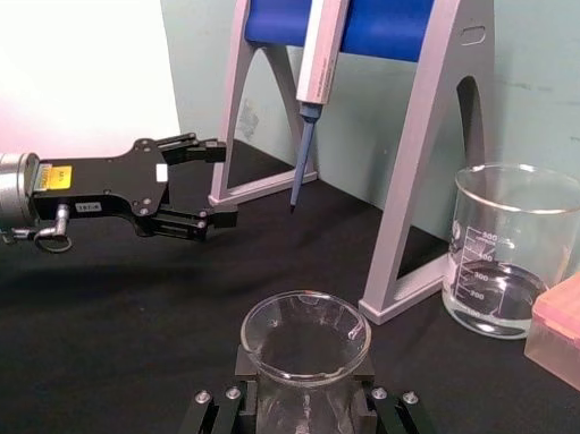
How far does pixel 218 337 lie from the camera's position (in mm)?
363

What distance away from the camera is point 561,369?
31.6cm

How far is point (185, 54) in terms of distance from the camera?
924 mm

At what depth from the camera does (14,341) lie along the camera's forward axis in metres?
0.361

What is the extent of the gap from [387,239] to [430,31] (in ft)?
0.512

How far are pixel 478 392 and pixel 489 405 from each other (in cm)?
1.1

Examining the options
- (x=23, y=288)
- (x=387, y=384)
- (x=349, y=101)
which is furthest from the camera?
(x=349, y=101)

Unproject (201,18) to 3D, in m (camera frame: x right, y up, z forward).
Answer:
(-0.164, 0.367, 0.820)

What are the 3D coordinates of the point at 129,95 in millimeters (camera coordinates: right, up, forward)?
(-359, 273, 995)

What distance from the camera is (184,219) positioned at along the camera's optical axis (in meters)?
0.326

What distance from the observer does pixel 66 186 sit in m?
0.324

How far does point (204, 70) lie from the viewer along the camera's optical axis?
87.1 cm

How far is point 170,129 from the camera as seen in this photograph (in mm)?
1075

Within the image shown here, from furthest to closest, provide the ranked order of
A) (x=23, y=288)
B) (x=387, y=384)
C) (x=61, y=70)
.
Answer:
(x=61, y=70)
(x=23, y=288)
(x=387, y=384)

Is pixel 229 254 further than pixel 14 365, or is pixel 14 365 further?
pixel 229 254

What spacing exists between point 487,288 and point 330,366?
0.225 meters

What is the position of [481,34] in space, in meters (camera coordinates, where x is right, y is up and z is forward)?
(0.136, 0.130, 0.318)

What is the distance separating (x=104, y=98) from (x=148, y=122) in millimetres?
109

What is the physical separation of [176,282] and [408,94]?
31.3 centimetres

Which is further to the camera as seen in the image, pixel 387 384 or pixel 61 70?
pixel 61 70

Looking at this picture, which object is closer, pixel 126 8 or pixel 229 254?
pixel 229 254

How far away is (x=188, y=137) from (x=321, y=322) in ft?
0.868

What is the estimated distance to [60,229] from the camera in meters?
0.308
